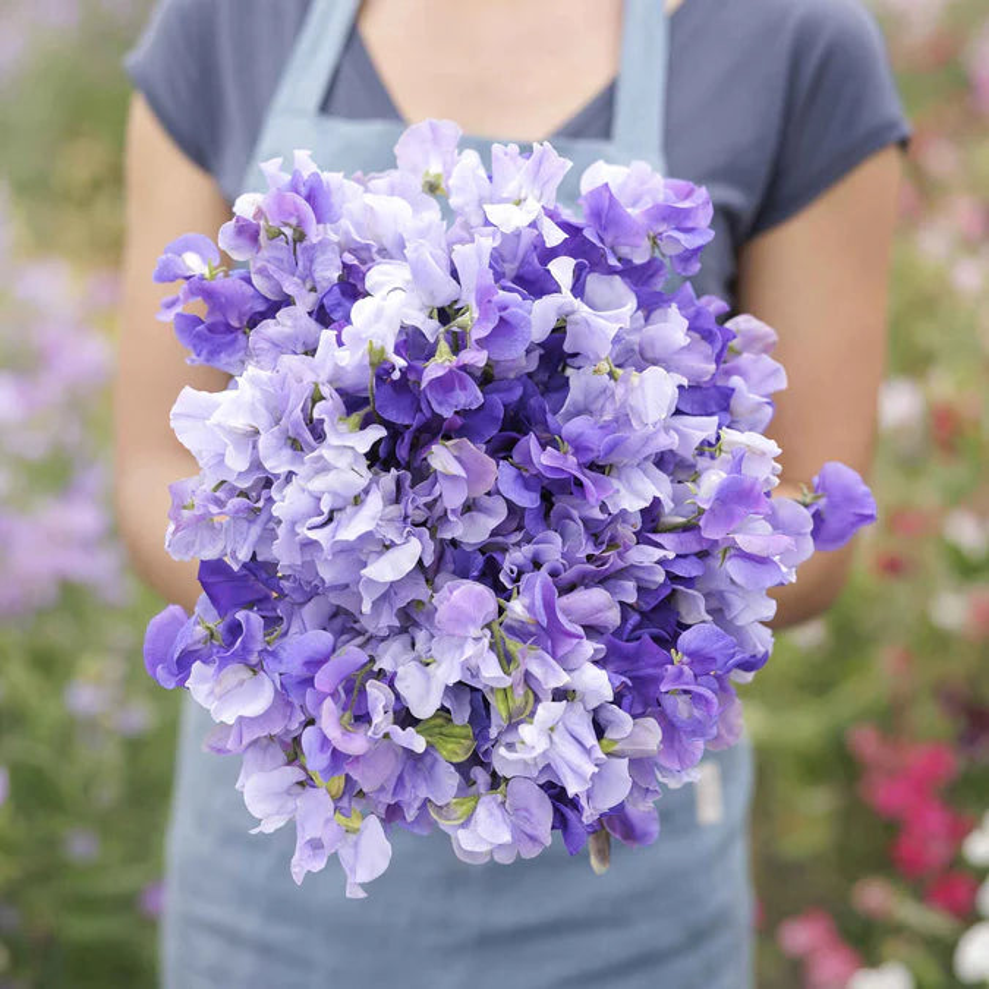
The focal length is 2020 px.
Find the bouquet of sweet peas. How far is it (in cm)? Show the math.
Position in the image: (473, 501)
Edge pixels: (456, 126), (479, 859)
Size in the image = sqrt((479 - 456)^2 + (859 - 126)^2) = 733 px
Real size ≈ 33.0 cm
Depth = focal length * real size / size in the image = 2020 * 33.0 / 733 = 90.9 cm
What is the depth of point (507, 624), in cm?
88.7
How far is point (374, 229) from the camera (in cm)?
94.0
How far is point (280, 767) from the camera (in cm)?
91.4
